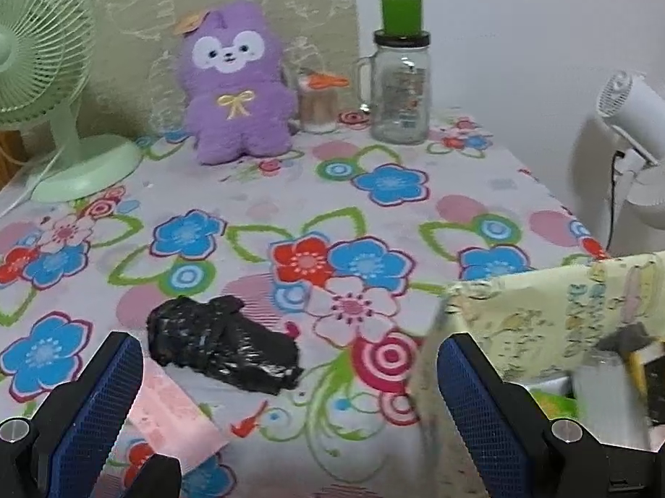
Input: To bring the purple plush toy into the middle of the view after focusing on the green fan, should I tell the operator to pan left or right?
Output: right
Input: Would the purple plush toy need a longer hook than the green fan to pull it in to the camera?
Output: yes
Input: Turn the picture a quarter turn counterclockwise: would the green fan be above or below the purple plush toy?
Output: below
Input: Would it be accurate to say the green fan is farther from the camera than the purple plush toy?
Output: no
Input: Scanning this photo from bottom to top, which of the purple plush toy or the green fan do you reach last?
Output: the green fan
